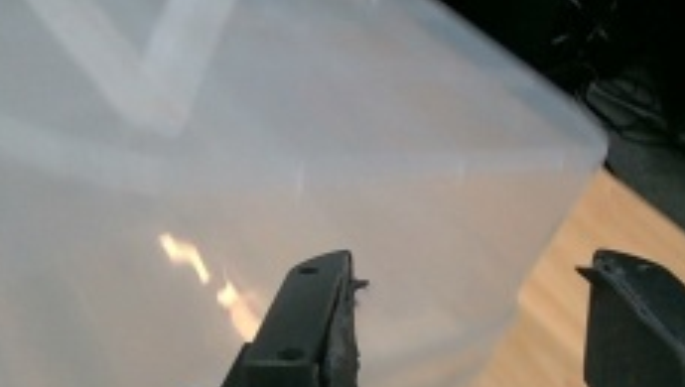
How far into the scene is the spot at [656, 96], counting from the camera (feet)?
6.3 feet

what is distance of the spot at [591, 75] to the camera
Give it in feet.
6.1 feet

Depth estimate for the spot at [543, 320], please. Give it in feet.
1.2 feet

What distance is the spot at [668, 194] from the camera at (feet)?
5.2 feet

How much more remote from the camera is the spot at [597, 64] than the spot at [561, 269] (feet)?
4.9 feet

depth of the spot at [513, 13]
Give it in feet.
5.4 feet

